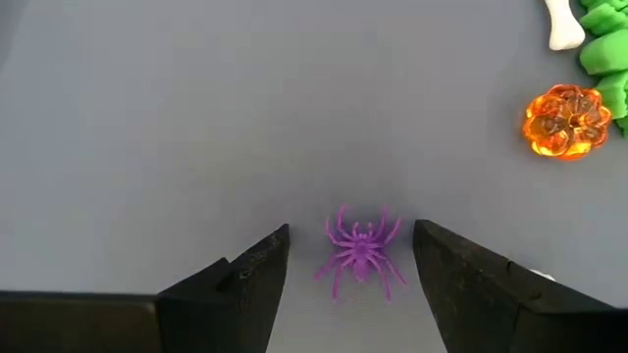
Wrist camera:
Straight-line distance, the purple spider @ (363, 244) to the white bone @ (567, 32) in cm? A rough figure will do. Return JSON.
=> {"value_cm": 9}
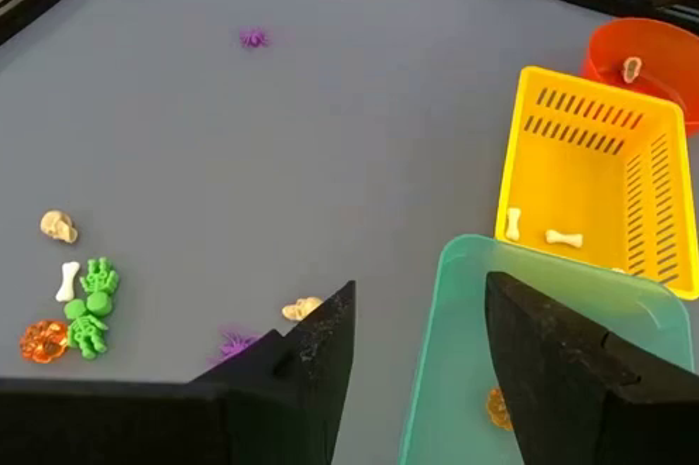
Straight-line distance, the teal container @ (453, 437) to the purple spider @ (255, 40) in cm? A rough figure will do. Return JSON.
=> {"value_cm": 34}
